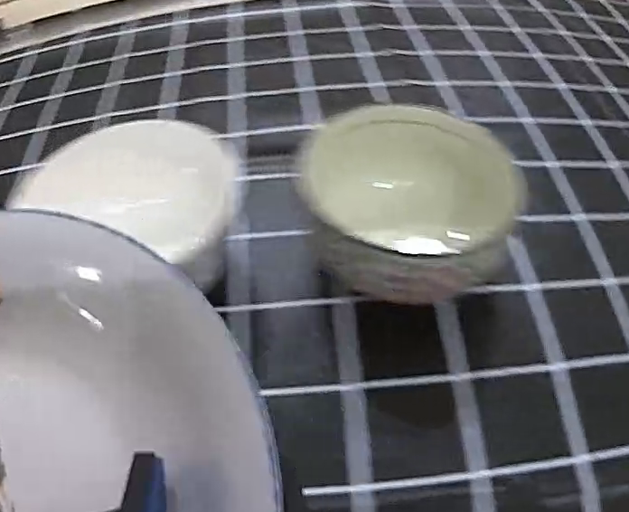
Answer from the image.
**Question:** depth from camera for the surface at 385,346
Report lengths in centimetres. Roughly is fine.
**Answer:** 25 centimeters.

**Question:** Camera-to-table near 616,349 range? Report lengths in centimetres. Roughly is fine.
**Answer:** 24 centimeters.

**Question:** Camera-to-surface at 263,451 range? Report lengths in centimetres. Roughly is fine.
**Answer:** 9 centimeters.

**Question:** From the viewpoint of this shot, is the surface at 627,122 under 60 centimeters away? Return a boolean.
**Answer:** True

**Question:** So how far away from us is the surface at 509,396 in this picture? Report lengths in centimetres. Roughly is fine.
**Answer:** 23 centimeters.

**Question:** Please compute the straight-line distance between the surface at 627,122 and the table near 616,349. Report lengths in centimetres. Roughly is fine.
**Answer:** 21 centimeters.

